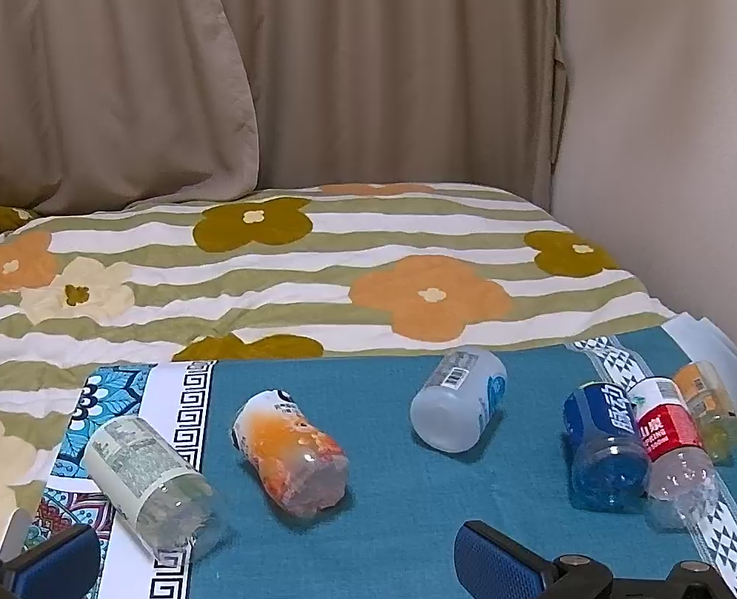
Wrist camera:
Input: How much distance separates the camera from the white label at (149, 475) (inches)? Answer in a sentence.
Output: It's 12.6 in away.
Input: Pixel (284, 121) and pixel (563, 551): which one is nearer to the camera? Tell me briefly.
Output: Should be pixel (563, 551).
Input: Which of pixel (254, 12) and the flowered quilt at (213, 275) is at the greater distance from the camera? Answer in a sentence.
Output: Pixel (254, 12) is further away.
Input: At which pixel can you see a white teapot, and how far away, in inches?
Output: The camera can't see the white teapot from here.
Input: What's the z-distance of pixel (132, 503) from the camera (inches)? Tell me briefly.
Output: Estimated at 12.3 in.
